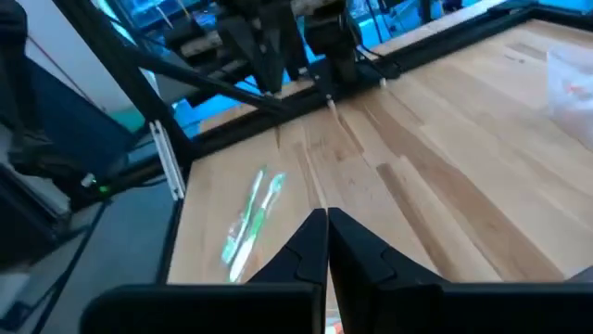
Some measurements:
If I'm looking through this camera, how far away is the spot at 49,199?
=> about 2.268 m
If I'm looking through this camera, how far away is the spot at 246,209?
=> about 0.449 m
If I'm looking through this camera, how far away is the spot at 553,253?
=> about 0.259 m
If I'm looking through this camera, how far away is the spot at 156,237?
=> about 0.474 m
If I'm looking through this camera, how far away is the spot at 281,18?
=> about 0.293 m
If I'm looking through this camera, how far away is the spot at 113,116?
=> about 3.291 m
